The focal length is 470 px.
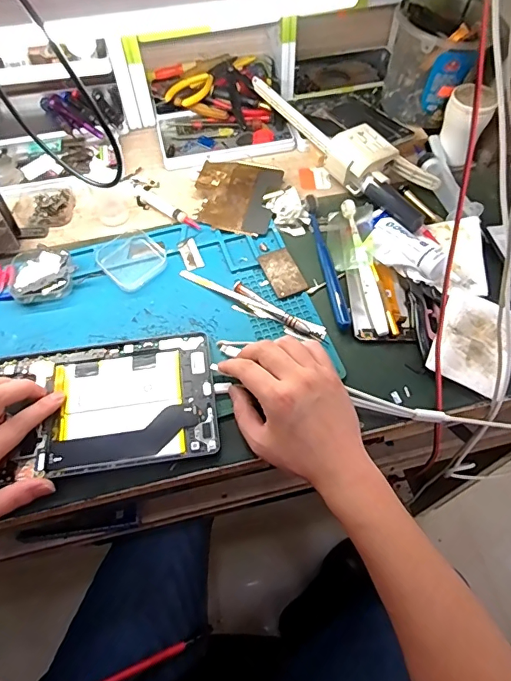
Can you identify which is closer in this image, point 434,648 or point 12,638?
point 434,648

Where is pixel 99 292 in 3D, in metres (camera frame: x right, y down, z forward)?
(-0.169, -0.052, 0.507)

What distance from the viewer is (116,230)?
22.35 inches

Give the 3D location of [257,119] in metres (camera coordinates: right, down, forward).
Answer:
(0.003, -0.310, 0.655)

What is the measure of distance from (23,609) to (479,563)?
106.3 cm

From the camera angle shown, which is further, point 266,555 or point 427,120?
point 266,555

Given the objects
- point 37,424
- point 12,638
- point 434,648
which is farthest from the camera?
point 12,638

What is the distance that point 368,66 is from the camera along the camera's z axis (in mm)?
736

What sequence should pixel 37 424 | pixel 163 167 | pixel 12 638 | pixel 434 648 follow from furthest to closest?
pixel 12 638 > pixel 163 167 > pixel 37 424 > pixel 434 648

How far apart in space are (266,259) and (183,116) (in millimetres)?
290

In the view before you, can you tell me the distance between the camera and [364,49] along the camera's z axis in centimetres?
72.7

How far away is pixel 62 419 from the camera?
42.4 cm

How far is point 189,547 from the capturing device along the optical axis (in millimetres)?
603

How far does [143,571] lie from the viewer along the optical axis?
0.56m

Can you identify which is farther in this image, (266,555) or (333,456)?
(266,555)

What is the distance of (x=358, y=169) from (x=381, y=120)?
0.479 ft

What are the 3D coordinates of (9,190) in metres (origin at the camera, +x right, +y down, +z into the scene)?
(-0.306, -0.187, 0.581)

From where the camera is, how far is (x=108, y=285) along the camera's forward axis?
1.680ft

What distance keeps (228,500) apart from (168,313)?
0.744ft

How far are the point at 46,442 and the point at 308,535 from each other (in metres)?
0.79

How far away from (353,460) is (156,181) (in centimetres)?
44.0

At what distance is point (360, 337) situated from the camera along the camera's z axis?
1.553 feet

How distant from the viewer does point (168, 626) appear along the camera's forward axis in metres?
0.54
